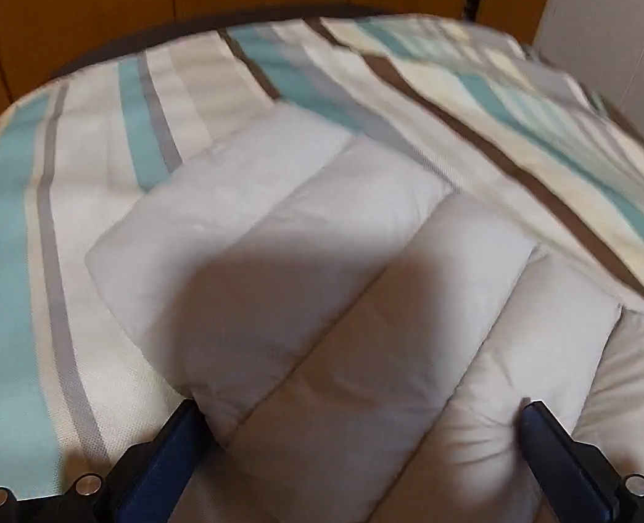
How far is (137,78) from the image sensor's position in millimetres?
248

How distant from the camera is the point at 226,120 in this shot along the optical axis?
20.8 centimetres

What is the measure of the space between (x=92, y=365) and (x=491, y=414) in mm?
127

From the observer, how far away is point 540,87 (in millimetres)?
266

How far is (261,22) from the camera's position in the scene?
1.313 ft

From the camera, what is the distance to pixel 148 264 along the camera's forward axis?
12.0 centimetres

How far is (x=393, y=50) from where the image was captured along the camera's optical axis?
0.927 ft

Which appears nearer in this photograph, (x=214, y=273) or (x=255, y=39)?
(x=214, y=273)

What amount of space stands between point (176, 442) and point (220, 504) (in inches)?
0.86

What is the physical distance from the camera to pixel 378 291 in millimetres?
112

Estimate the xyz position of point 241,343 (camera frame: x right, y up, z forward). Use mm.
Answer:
(-23, -23, 106)

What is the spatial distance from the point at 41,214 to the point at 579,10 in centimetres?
144.0

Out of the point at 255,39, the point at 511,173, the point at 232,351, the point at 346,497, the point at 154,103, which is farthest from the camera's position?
the point at 255,39

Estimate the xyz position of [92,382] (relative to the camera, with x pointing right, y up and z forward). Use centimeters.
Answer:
(-7.9, -3.8, 10.8)

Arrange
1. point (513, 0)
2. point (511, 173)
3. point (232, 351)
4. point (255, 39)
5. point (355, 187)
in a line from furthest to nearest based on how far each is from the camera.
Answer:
1. point (513, 0)
2. point (255, 39)
3. point (511, 173)
4. point (355, 187)
5. point (232, 351)

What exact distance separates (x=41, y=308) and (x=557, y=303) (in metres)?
0.192

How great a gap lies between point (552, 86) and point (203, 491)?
374 millimetres

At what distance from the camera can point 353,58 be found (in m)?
0.266

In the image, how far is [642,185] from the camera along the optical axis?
0.190 meters

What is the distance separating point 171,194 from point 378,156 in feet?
0.274

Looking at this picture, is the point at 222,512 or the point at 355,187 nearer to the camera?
the point at 222,512

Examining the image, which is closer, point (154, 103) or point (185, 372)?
point (185, 372)

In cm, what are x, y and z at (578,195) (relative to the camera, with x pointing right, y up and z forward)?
(14.0, 4.1, 17.6)
